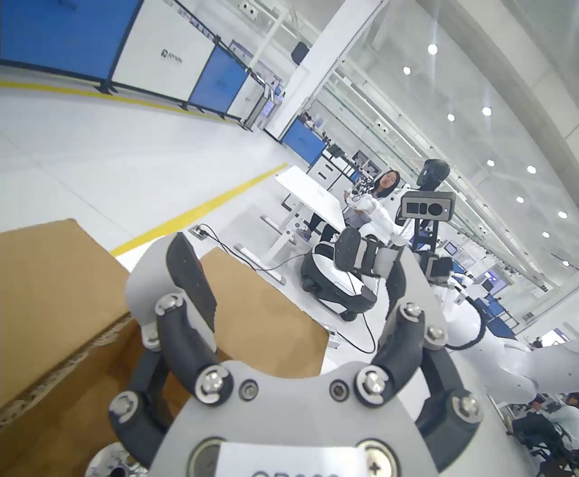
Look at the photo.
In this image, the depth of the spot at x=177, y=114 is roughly 3.1m.
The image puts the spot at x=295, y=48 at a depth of 6.5m.
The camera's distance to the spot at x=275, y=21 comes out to 6.5m.
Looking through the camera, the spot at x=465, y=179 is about 7.3m away.
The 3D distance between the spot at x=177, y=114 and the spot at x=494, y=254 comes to 8.9m.
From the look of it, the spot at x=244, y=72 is 4.2m from the camera.
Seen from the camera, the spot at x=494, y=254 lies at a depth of 6.4m.
